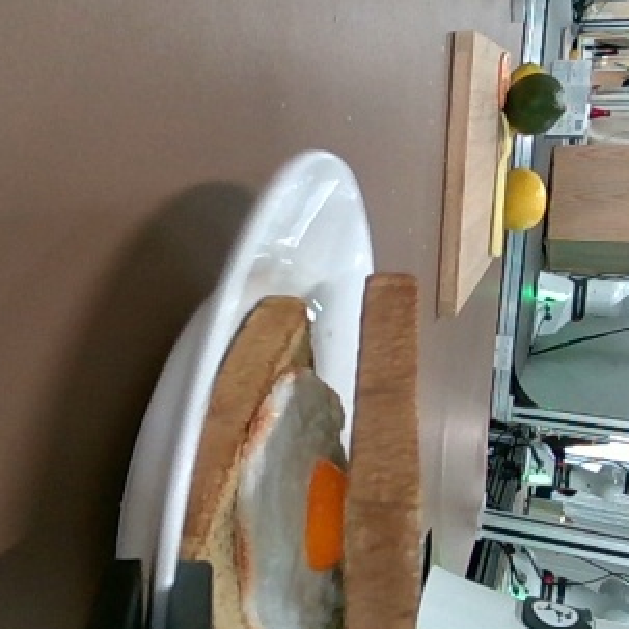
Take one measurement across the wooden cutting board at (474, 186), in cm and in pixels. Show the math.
Physical span ~ 23.9 cm
Endpoints: (468, 297), (483, 36)
Span in the image = sqrt((483 - 468)**2 + (297 - 36)**2) = 261 px
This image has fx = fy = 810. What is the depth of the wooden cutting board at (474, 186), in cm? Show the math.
Depth = focal length * physical span / span in the image = 810 * 23.9 / 261 = 74.2 cm
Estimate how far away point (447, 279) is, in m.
0.696
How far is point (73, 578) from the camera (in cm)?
19.2
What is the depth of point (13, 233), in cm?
16.1
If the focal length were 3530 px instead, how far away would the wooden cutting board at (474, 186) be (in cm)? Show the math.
Depth = focal length * physical span / span in the image = 3530 * 23.9 / 261 = 323.2 cm
